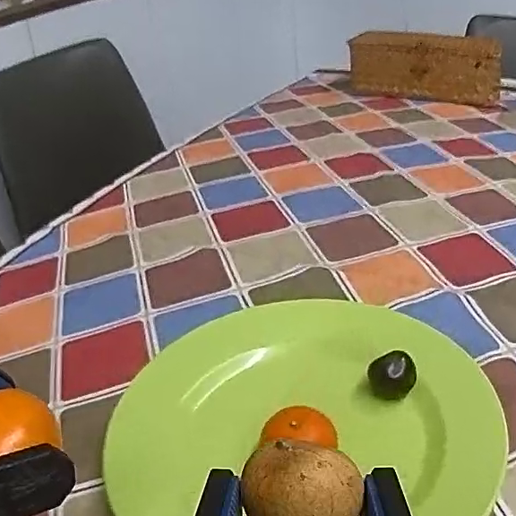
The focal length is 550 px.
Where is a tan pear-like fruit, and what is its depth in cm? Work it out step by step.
Location: (300, 488)
Edges: (242, 483), (360, 512)
Apparent size = sqrt((360 - 242)**2 + (512 - 483)**2) = 122 px
True size ~ 2.5 cm
Distance from the camera = focal length * true size / apparent size = 550 * 2.5 / 122 = 11.3 cm
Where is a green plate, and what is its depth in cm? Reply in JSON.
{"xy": [195, 412], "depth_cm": 32.5}
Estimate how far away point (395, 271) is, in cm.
43.8
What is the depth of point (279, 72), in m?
1.797
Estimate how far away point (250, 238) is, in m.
0.497
